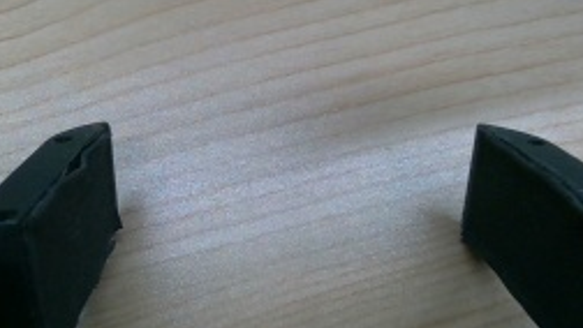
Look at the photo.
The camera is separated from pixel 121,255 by 4.0 in.
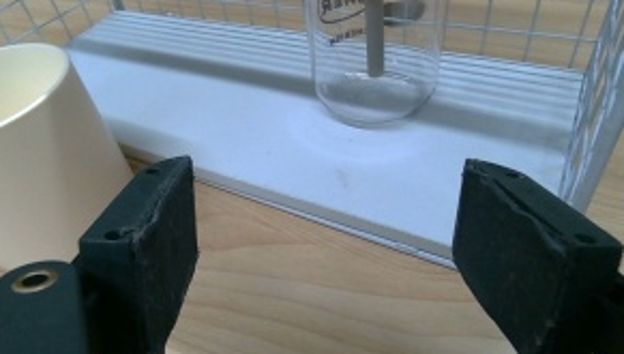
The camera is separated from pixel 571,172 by 7.7 in.
